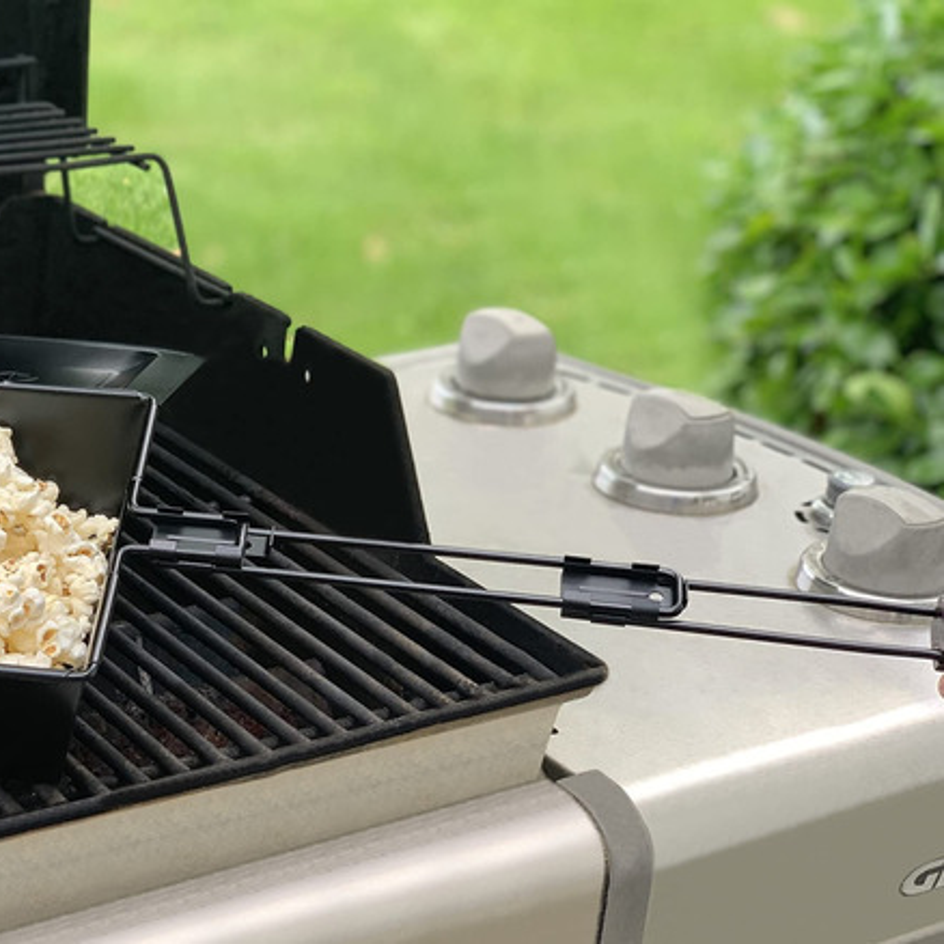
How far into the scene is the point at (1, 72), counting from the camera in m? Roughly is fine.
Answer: approximately 1.4 m
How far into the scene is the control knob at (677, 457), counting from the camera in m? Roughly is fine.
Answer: approximately 1.3 m
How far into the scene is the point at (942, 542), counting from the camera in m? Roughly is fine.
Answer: approximately 1.2 m
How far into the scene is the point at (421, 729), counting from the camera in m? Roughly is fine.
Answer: approximately 1.0 m
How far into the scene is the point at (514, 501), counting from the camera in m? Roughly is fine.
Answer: approximately 1.3 m
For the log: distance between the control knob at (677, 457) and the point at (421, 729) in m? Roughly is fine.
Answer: approximately 0.3 m
